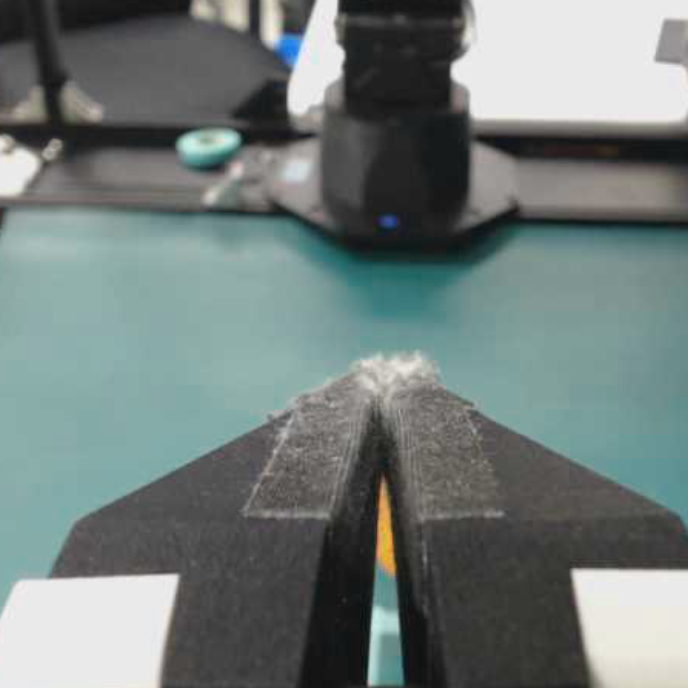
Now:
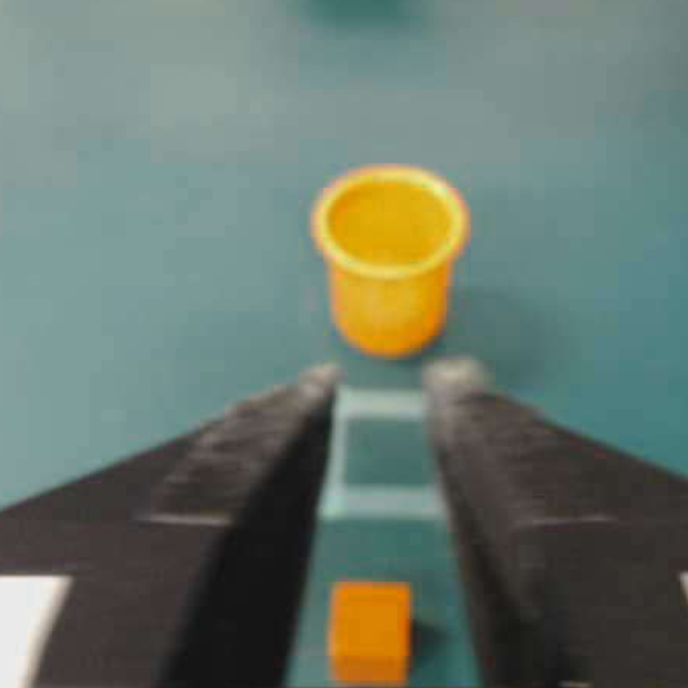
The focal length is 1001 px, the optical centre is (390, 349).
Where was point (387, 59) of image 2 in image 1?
[420, 347]
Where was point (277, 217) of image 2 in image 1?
hidden
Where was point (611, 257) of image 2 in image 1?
hidden
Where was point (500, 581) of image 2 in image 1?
on the gripper
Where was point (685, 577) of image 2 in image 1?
on the gripper
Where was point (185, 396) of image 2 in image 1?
hidden
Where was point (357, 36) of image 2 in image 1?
[396, 328]
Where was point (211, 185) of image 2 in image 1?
hidden
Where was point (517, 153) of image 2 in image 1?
[530, 424]
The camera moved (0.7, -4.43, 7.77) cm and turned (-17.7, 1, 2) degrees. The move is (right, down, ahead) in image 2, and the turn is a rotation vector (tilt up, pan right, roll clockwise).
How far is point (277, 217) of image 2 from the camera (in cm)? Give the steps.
Match in image 1: hidden, so can't triangulate
Depth ≈ 49.4 cm
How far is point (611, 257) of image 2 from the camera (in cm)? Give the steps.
Match in image 1: hidden, so can't triangulate
Depth ≈ 48.1 cm
